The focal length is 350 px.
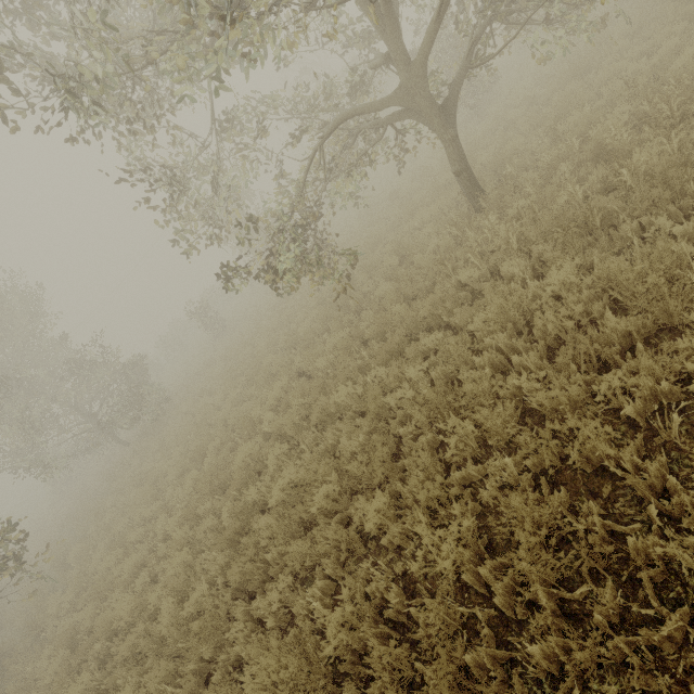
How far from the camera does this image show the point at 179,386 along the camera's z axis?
20344 mm

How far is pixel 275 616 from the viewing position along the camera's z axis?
16.1ft

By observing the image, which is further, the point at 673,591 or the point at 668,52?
the point at 668,52

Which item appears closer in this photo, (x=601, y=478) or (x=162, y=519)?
(x=601, y=478)

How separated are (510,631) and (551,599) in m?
0.53

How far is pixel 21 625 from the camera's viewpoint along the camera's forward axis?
13258mm

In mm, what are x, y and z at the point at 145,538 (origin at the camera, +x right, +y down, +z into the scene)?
(-5851, 5567, 10094)

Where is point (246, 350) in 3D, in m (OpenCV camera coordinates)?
(-4.37, 0.17, 15.10)

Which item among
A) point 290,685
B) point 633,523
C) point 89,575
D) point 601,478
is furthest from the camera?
point 89,575

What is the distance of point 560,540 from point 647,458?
3.69 feet

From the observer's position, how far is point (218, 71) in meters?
5.14

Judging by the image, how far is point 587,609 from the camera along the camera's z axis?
2867mm

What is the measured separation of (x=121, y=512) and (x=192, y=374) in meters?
9.89

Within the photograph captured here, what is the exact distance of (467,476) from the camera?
429 centimetres

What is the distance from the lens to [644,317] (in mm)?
3787

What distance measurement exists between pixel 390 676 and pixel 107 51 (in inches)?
304

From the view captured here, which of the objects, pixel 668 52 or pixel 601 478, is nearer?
pixel 601 478

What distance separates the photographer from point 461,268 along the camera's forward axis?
24.7 ft

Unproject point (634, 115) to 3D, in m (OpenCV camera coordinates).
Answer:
(5.64, -4.53, 6.79)

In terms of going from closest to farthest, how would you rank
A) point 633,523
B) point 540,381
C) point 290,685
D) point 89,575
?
point 633,523 → point 290,685 → point 540,381 → point 89,575

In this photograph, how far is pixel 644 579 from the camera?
99.7 inches

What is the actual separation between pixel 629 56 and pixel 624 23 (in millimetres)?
1715

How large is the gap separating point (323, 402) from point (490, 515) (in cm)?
384
